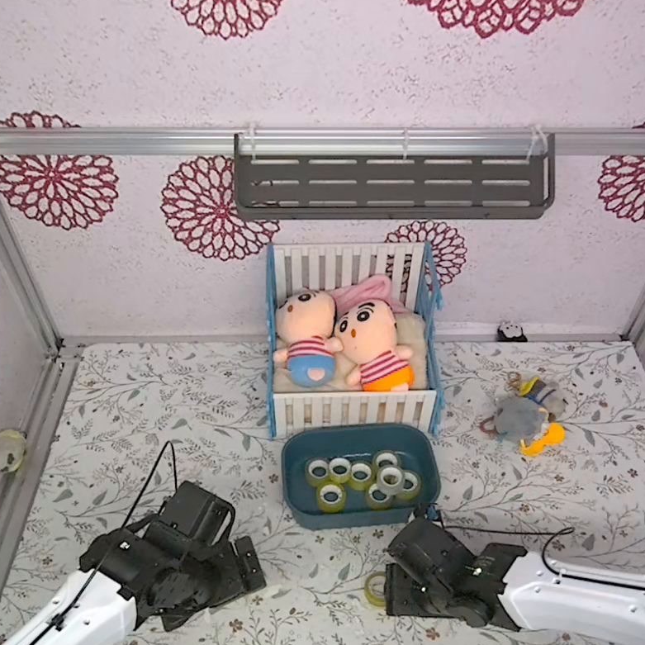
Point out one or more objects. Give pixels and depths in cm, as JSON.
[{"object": "plush doll orange shorts", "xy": [367, 336], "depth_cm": 104.2}, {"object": "small yellow white plush ball", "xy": [7, 448], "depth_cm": 104.7}, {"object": "plush doll blue shorts", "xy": [306, 325], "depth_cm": 108.2}]
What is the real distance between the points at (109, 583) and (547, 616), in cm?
40.6
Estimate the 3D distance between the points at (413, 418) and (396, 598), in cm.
36.1
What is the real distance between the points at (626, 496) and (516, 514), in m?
0.19
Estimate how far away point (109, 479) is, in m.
1.04
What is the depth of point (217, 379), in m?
1.18
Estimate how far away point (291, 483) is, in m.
1.02
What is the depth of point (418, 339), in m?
1.11
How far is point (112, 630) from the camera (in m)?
0.53
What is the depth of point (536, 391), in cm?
110.5
